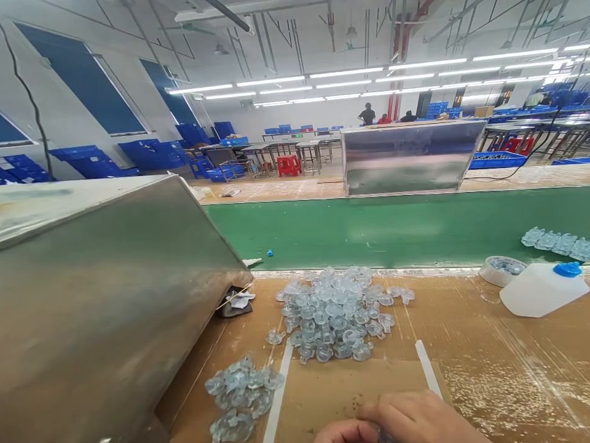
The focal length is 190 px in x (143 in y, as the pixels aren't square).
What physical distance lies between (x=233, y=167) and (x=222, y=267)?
14.234 ft

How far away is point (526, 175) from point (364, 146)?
0.962 metres

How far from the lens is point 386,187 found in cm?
93.2

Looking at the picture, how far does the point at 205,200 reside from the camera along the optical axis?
135.7cm

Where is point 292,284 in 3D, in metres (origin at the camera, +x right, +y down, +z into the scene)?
(-0.002, 0.210, 0.494)

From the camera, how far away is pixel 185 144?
25.611 ft

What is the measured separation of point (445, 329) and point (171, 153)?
28.681 ft

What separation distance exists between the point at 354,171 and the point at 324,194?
0.789ft

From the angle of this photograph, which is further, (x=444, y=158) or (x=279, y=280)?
(x=444, y=158)

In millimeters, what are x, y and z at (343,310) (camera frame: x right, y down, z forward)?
(102, 243, 383)

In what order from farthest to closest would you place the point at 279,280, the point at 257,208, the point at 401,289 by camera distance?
1. the point at 257,208
2. the point at 279,280
3. the point at 401,289

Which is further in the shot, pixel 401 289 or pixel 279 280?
pixel 279 280

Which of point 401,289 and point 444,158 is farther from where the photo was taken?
point 444,158

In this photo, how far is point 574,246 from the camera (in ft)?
1.362

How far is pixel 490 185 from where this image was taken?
3.003 ft

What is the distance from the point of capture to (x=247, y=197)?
4.036 feet

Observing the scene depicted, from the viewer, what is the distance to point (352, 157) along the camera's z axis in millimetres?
851

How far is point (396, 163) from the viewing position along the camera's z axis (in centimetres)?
83.9

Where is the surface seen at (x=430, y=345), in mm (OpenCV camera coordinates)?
(254, 310, 322)

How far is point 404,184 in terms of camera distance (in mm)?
904

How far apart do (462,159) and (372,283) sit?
875mm

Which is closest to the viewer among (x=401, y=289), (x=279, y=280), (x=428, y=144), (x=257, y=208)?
(x=401, y=289)

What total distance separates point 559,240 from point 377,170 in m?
0.711
